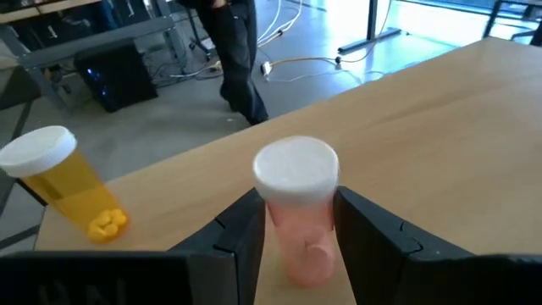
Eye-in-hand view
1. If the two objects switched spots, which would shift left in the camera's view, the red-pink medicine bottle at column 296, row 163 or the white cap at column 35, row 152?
The red-pink medicine bottle
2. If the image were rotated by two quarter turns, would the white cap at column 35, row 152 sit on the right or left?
Right
